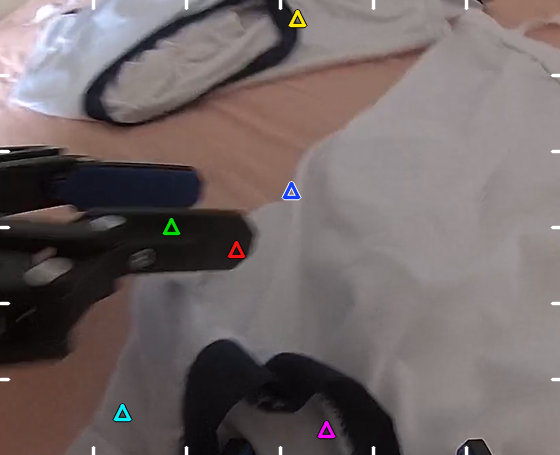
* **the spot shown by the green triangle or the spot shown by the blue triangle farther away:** the spot shown by the blue triangle
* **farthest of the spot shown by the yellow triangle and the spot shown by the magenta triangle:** the spot shown by the yellow triangle
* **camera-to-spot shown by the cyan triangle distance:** 0.13 metres
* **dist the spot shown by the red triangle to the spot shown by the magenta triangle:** 0.06 metres
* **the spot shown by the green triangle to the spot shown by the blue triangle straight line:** 0.08 metres
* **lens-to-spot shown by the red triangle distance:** 0.13 metres
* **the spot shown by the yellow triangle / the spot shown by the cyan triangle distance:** 0.26 metres
